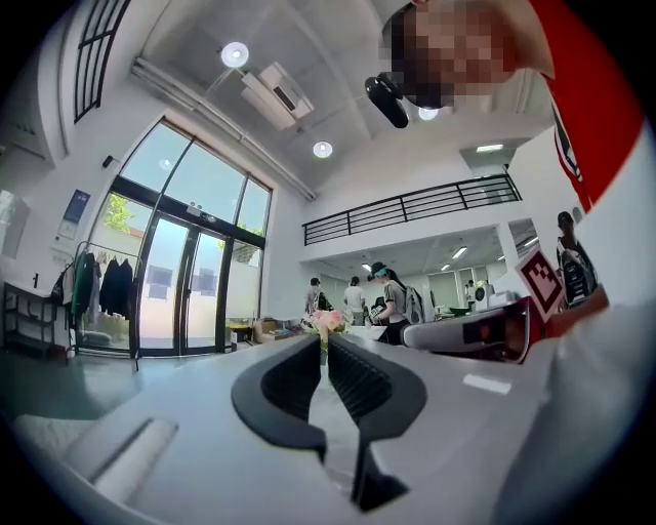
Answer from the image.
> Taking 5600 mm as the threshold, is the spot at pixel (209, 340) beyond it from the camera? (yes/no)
No
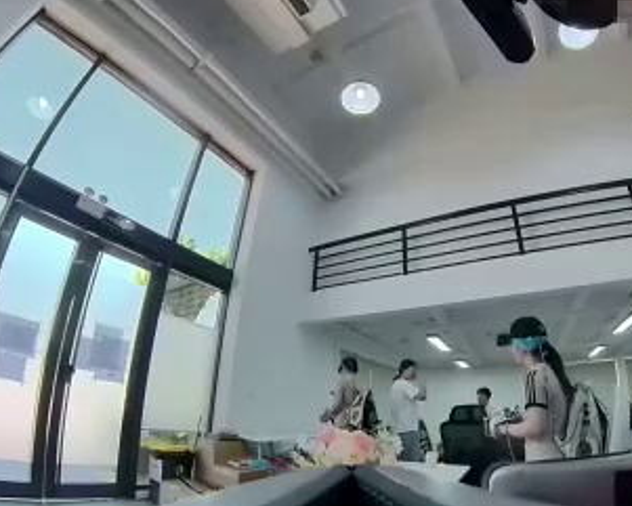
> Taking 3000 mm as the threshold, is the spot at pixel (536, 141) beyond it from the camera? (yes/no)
Yes
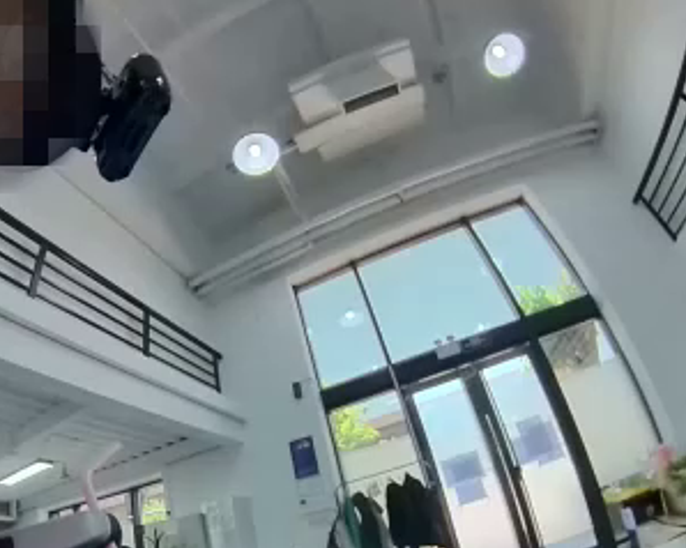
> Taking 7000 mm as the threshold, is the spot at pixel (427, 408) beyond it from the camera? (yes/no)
No
